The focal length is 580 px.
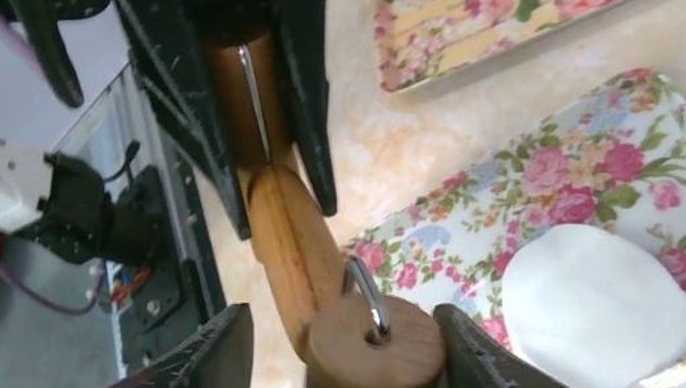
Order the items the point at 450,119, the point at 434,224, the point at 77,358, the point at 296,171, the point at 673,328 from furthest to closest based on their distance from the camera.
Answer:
the point at 77,358 → the point at 450,119 → the point at 434,224 → the point at 673,328 → the point at 296,171

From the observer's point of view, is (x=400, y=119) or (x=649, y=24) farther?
(x=400, y=119)

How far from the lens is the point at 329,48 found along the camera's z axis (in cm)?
57.1

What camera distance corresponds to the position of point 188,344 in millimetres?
112

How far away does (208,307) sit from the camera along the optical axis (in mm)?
559

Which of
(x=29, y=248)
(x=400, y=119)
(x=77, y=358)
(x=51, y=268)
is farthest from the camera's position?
(x=29, y=248)

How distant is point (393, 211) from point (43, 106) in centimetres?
61.2

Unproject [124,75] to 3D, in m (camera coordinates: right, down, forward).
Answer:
(-0.305, -0.165, 0.828)

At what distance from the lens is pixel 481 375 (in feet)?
0.307

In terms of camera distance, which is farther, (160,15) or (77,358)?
(77,358)

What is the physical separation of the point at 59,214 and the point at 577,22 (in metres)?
0.455

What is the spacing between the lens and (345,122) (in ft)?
1.716

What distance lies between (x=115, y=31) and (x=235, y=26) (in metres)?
0.660

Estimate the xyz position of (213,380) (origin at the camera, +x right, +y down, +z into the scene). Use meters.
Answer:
(-0.022, 0.032, 0.098)

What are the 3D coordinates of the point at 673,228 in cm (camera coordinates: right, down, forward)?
(19.0, 2.0, 32.3)

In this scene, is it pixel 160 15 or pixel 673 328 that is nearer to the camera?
pixel 160 15

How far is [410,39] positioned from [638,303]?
29.2 centimetres

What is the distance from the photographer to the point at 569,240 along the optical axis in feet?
1.142

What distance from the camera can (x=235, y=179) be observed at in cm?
21.2

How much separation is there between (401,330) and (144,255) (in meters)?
0.539

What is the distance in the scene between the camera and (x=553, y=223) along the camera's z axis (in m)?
0.368

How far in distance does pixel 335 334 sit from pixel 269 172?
0.098 metres

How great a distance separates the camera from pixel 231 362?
112 millimetres
